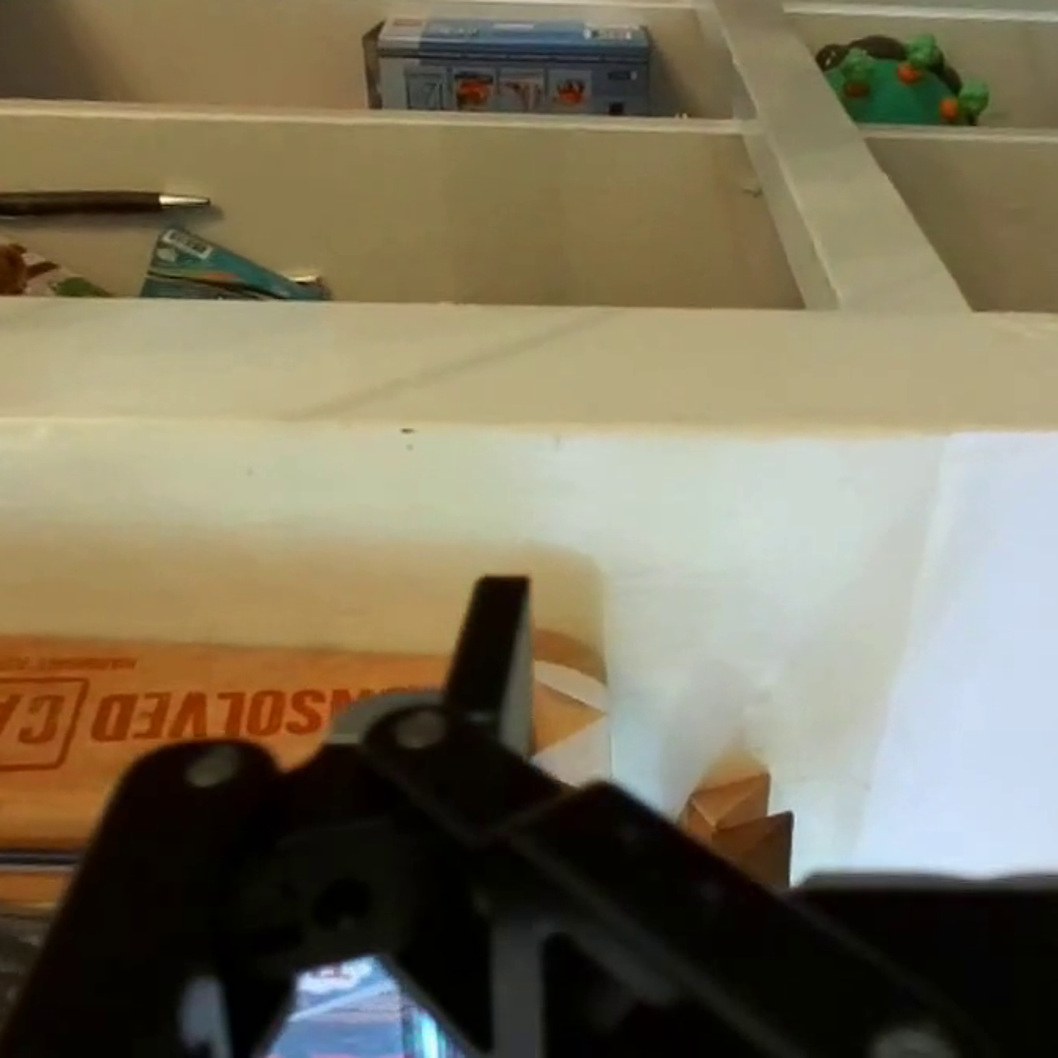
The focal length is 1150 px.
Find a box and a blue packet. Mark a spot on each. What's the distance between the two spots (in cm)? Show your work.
Box: at (446, 63), depth ≈ 80.7 cm
Blue packet: at (194, 268), depth ≈ 63.6 cm
Difference in the image plane ≈ 21.0 cm
Depth difference = 80.7 - 63.6 = 17.1 cm
Straight-line distance = √(difference in the image plane² + depth difference²) = √(21.0² + 17.1²) = 27.1 cm
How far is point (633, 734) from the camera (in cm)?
33.2
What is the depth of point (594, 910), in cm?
8.4
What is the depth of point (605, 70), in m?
0.814
